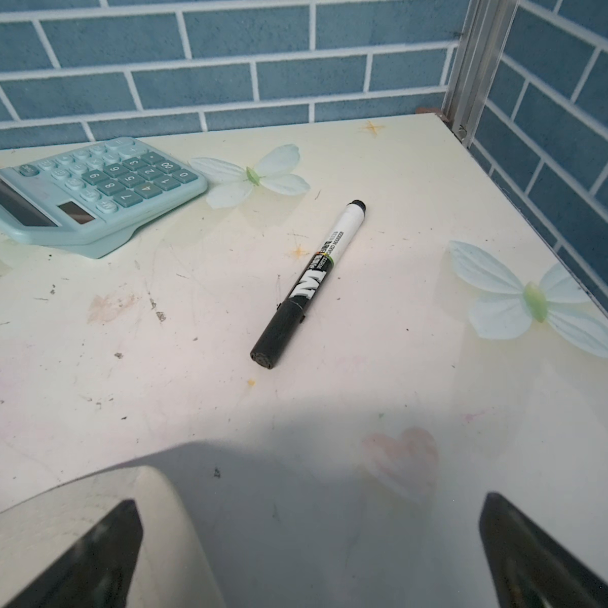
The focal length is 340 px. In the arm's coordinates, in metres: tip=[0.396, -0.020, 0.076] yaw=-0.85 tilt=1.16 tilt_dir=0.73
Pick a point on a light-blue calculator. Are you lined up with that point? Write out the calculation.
Light-blue calculator: pixel (74, 189)
Going straight down, the gripper lands at: (305, 549)
Offset right in the picture ~ -0.176 m
Offset up in the picture ~ 0.209 m
Picture right, in the arm's axes = (cos(yaw), sin(yaw)) = (cos(-0.85), sin(-0.85)) = (0.660, -0.751)
Picture up, in the arm's axes = (-sin(yaw), cos(yaw)) = (0.751, 0.660)
Move = offset right * picture right + offset up * picture up = -0.176 * (0.660, -0.751) + 0.209 * (0.751, 0.660) = (0.041, 0.270) m
New position = tip + move = (0.396, -0.020) + (0.041, 0.270) = (0.437, 0.250) m
Distance to move = sqrt(0.041**2 + 0.270**2) = 0.273 m
Lined up (within 0.02 m)? 0.273 >= 0.02, so no
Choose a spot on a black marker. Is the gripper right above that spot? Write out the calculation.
Black marker: pixel (309, 285)
Going straight down, the gripper lands at: (305, 549)
Offset right in the picture ~ 0.002 m
Offset up in the picture ~ 0.133 m
Picture right, in the arm's axes = (cos(yaw), sin(yaw)) = (cos(-0.85), sin(-0.85)) = (0.660, -0.751)
Picture up, in the arm's axes = (-sin(yaw), cos(yaw)) = (0.751, 0.660)
Move = offset right * picture right + offset up * picture up = 0.002 * (0.660, -0.751) + 0.133 * (0.751, 0.660) = (0.101, 0.086) m
New position = tip + move = (0.396, -0.020) + (0.101, 0.086) = (0.497, 0.066) m
Distance to move = sqrt(0.101**2 + 0.086**2) = 0.133 m
Lined up (within 0.02 m)? 0.133 >= 0.02, so no
